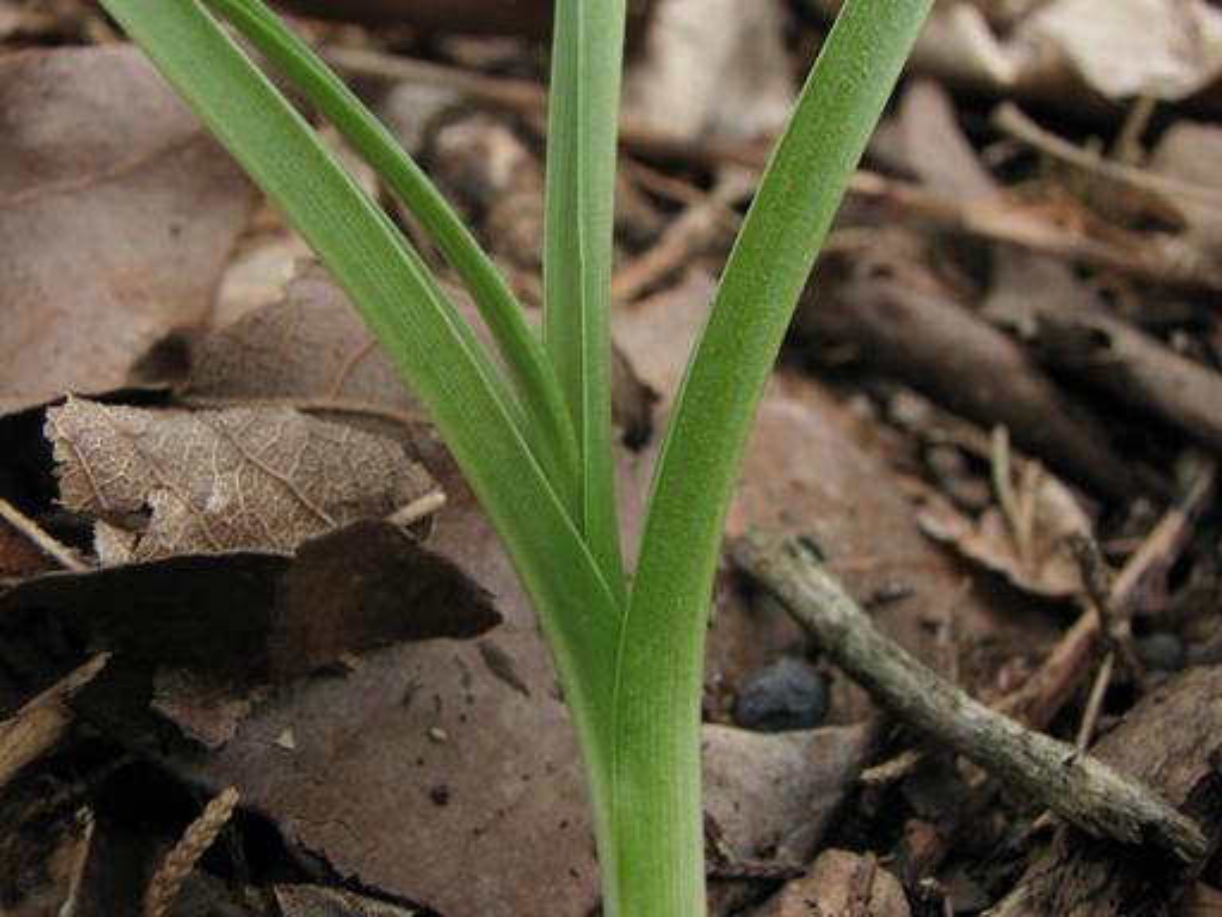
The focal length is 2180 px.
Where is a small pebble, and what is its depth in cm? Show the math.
Pixel: (784, 698)
Edge pixels: (736, 715), (826, 684)
Size in pixels = sqrt((826 - 736)^2 + (715 - 684)^2) = 95 px
Actual size: about 1.2 cm
Depth = focal length * actual size / size in pixels = 2180 * 1.2 / 95 = 27.5 cm
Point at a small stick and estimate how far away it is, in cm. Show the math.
Pixel: (963, 715)
Edge pixels: (733, 552), (1196, 858)
Size in pixels = sqrt((1196 - 733)^2 + (858 - 552)^2) = 555 px
Actual size: about 6.7 cm
Depth = focal length * actual size / size in pixels = 2180 * 6.7 / 555 = 26.3 cm
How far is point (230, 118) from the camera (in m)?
0.228
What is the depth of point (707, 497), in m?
0.234
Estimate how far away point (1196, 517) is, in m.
0.324
